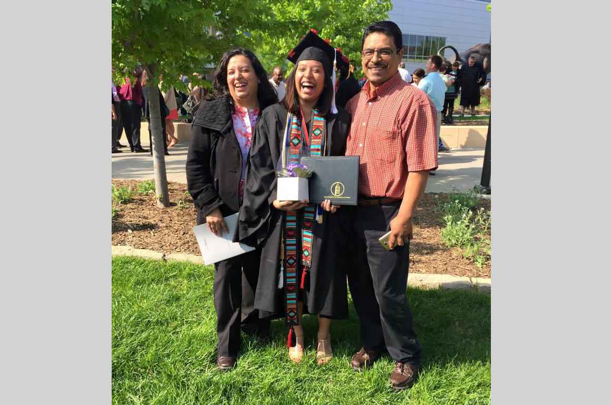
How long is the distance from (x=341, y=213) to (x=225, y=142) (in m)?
0.91

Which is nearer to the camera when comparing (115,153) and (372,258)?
(372,258)

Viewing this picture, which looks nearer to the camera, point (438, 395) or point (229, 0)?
point (438, 395)

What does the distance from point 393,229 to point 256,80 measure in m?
1.37

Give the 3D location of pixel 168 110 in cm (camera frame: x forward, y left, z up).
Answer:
(1132, 347, 232)

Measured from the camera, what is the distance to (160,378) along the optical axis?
9.93 ft

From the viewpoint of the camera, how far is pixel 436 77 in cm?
899

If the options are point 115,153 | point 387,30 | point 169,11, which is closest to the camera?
point 387,30

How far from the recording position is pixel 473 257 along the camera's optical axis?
4.93 m

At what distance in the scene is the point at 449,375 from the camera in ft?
10.1

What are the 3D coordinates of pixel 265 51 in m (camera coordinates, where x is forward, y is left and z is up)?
(13.38, 1.20, 4.51)

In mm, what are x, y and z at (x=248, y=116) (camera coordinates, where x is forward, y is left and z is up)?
(3104, 393, 597)

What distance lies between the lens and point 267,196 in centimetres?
292

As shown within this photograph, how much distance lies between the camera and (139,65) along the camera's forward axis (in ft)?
20.5

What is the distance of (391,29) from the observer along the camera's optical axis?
2.69m

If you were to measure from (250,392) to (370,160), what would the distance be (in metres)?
1.68

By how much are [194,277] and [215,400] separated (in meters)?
1.80

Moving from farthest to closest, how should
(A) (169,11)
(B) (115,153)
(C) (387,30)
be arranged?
1. (B) (115,153)
2. (A) (169,11)
3. (C) (387,30)

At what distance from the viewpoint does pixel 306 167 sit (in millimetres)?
2736

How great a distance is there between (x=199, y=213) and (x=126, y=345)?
3.81 ft

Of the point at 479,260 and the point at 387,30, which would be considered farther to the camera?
the point at 479,260

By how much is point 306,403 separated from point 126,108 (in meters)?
10.7

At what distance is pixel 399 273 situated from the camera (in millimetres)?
2877
